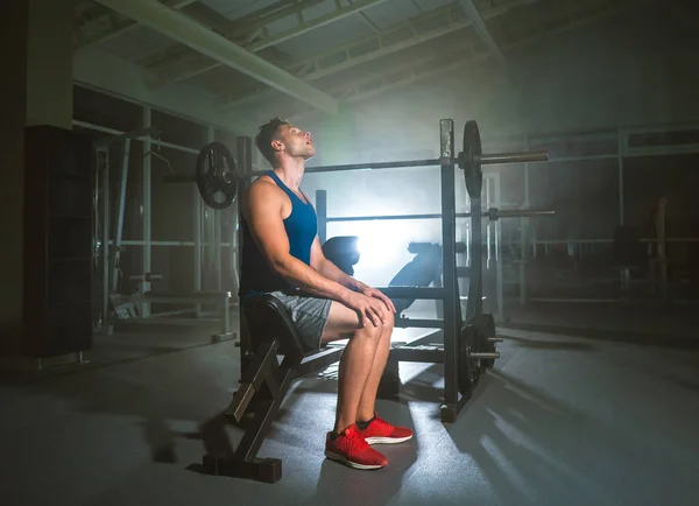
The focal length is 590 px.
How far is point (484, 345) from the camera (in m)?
2.816
